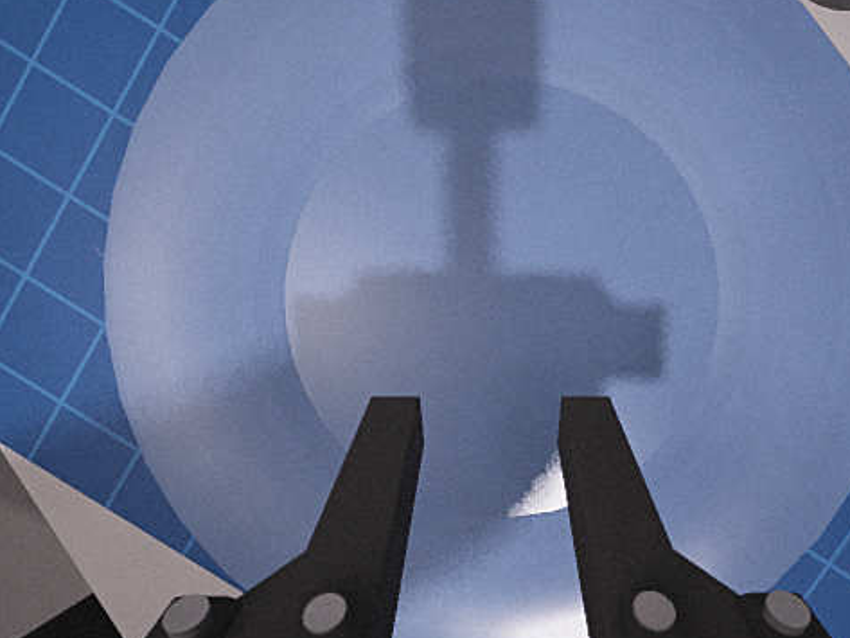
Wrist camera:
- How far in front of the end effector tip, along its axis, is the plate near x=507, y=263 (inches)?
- Still 3.4 inches.
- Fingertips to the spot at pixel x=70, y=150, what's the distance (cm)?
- About 18.8 centimetres straight-line.
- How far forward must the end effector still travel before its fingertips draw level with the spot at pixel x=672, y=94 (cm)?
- 10.7 centimetres.
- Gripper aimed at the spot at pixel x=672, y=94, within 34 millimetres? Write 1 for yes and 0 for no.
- 0
